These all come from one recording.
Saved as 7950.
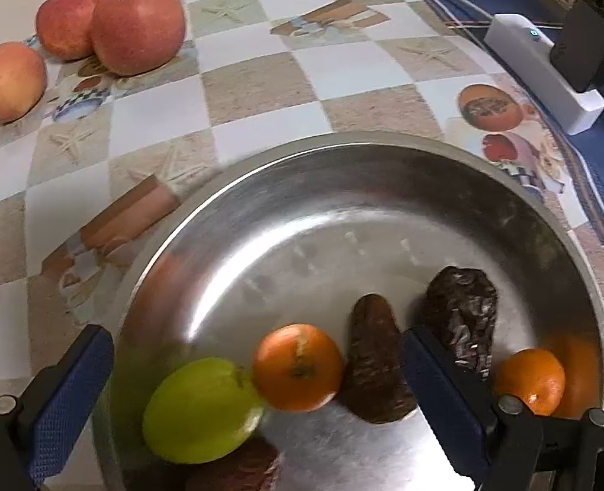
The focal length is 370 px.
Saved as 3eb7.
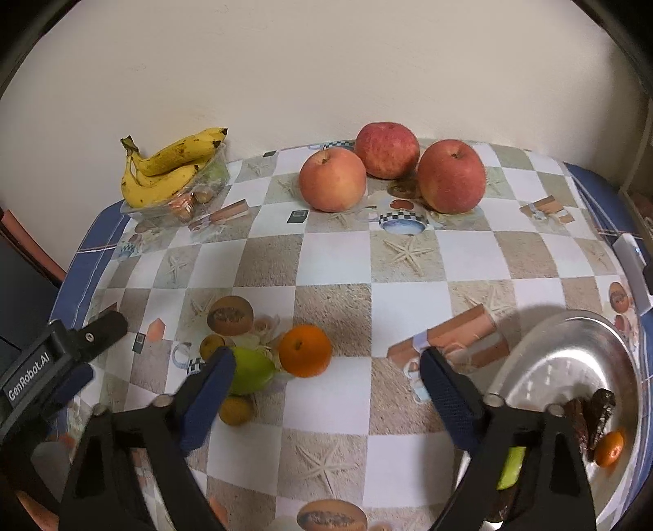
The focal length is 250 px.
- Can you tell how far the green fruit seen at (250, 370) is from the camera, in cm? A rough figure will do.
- 17 centimetres
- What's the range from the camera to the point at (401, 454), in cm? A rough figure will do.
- 14 centimetres
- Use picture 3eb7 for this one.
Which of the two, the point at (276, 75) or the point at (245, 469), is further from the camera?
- The point at (276, 75)
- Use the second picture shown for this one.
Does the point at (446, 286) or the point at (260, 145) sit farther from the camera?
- The point at (260, 145)
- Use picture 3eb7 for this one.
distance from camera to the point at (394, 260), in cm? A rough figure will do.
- 22 centimetres
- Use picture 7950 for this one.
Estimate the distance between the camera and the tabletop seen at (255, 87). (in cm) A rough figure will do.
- 21 centimetres
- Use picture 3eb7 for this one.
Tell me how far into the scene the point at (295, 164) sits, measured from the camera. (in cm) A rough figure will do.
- 33 centimetres
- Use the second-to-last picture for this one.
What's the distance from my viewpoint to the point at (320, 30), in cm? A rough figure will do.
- 25 centimetres
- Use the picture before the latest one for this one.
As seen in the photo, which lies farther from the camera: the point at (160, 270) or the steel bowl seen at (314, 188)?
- The steel bowl seen at (314, 188)
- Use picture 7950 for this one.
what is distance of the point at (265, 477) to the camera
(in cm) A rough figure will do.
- 12 centimetres
